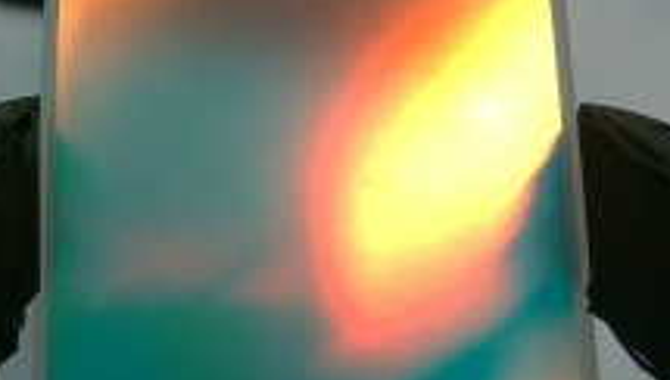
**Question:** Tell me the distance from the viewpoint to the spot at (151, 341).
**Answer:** 8.3 centimeters.

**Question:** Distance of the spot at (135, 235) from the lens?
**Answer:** 8.3 centimeters.

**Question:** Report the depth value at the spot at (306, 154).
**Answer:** 8.7 centimeters.

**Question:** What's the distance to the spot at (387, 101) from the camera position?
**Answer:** 8.9 centimeters.

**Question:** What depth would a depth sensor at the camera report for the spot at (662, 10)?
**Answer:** 22.8 centimeters.

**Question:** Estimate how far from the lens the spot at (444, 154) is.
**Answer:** 9.0 centimeters.

